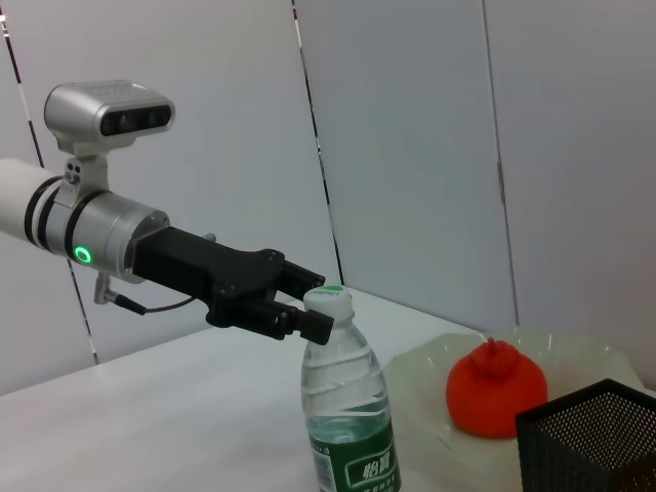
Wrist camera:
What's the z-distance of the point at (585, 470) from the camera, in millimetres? 307 millimetres
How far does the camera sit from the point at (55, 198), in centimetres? 43.4 centimetres
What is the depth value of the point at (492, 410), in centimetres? 52.6 centimetres
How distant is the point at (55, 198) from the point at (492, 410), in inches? 15.0 inches
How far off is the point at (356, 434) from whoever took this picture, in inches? 16.4 inches
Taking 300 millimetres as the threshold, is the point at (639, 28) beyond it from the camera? Yes
